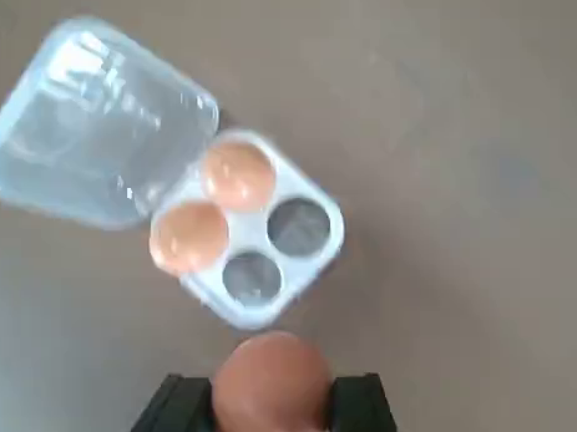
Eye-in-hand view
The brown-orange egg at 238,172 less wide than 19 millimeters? no
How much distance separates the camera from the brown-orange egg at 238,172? 276 millimeters
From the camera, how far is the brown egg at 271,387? 126 millimeters
